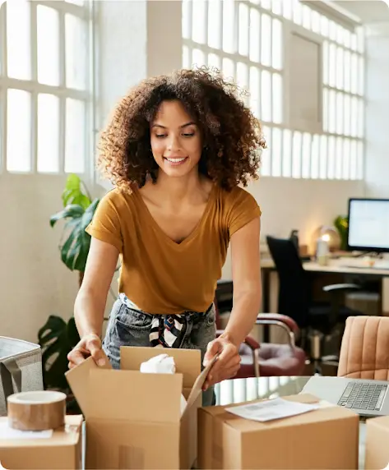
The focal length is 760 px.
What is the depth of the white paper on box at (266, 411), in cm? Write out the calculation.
Endpoints: (226, 410), (318, 405)
Actual span ≈ 16.6 cm
Apparent span = √((318 - 226)² + (410 - 405)²) = 92 px
Distance from the camera = focal length · actual span / apparent span = 760 · 16.6 / 92 = 137.1 cm
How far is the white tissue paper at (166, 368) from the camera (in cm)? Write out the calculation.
Endpoints: (142, 362), (185, 407)
Actual span ≈ 11.5 cm
Apparent span = √((185 - 142)² + (407 - 362)²) = 62 px
Distance from the camera = focal length · actual span / apparent span = 760 · 11.5 / 62 = 141.0 cm
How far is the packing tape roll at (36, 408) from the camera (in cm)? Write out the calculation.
Endpoints: (7, 410), (66, 410)
Actual span ≈ 9.9 cm
Apparent span = 66 - 7 = 59 px
Distance from the camera = focal length · actual span / apparent span = 760 · 9.9 / 59 = 127.5 cm
